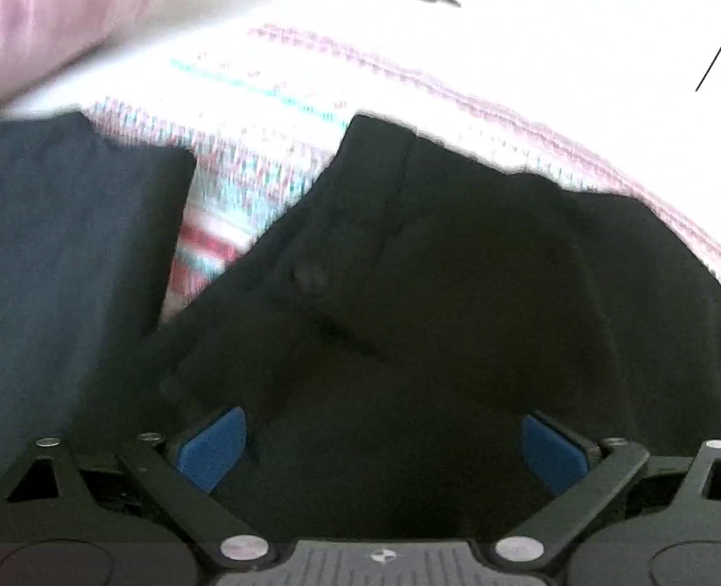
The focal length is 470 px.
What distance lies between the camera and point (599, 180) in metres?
0.364

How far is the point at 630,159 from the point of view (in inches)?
16.60

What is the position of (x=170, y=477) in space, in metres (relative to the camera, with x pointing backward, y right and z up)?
(-0.079, -0.037, -0.035)

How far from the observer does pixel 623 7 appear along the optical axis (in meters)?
1.325

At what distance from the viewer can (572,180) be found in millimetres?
350

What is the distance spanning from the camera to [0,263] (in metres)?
0.175

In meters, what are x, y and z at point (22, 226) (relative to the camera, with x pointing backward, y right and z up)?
(-0.191, -0.176, 0.035)

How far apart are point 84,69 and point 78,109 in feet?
0.323

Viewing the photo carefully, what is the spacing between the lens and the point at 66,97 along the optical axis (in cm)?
28.2

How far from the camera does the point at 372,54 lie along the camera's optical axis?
0.421 metres

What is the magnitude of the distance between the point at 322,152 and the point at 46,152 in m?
0.181

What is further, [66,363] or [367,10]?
[367,10]

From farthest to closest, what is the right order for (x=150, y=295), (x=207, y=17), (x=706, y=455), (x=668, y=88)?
1. (x=668, y=88)
2. (x=207, y=17)
3. (x=150, y=295)
4. (x=706, y=455)

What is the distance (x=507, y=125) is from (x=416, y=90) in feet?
0.287

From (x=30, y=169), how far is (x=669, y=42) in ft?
6.552

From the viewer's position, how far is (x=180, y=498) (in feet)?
0.238

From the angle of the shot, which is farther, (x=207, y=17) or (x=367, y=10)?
(x=367, y=10)

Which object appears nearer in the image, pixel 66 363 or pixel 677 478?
pixel 677 478

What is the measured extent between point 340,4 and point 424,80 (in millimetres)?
230

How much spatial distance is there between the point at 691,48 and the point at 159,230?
1.987m

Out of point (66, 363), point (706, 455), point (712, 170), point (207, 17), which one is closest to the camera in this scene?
point (706, 455)

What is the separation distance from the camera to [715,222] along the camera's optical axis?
39.6cm

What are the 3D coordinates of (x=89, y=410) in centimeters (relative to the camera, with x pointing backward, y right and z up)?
(-14.2, -9.8, -4.1)
